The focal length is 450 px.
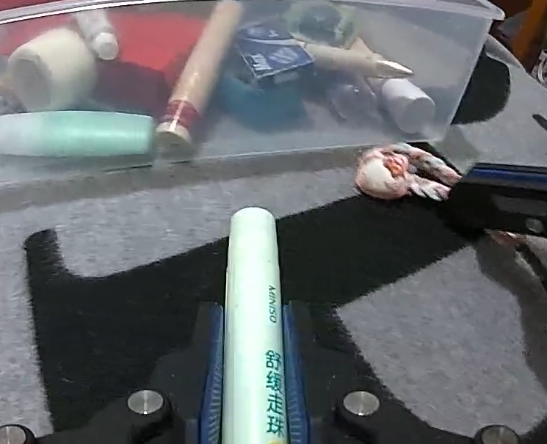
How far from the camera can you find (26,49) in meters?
0.121

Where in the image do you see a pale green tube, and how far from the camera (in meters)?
[255,352], 0.107 meters

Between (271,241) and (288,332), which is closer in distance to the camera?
(288,332)

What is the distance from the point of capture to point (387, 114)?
190 mm

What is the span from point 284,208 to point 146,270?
0.056m

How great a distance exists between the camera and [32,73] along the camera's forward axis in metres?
0.129

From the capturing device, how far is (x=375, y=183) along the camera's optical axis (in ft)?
0.556

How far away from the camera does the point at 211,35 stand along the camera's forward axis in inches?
5.49

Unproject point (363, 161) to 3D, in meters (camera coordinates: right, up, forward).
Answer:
(0.036, 0.024, 0.175)

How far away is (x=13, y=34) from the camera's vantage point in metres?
0.116

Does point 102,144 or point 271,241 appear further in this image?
point 102,144

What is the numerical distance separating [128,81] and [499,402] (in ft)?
0.528

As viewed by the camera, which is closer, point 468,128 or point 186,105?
point 186,105

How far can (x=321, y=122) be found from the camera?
0.600 feet

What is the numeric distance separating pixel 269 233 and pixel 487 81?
0.220 metres

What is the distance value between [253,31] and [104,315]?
10.4cm

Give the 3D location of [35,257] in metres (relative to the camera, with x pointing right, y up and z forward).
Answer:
(-0.082, -0.013, 0.140)

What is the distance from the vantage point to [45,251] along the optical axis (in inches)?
5.61
